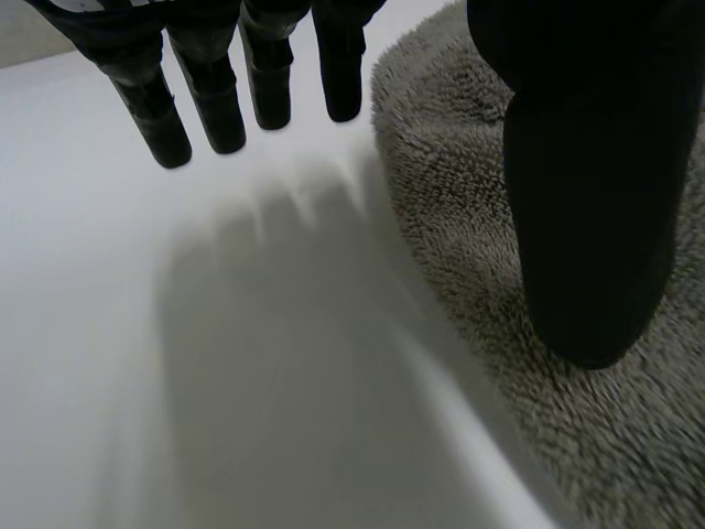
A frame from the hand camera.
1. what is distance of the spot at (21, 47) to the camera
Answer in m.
0.55m
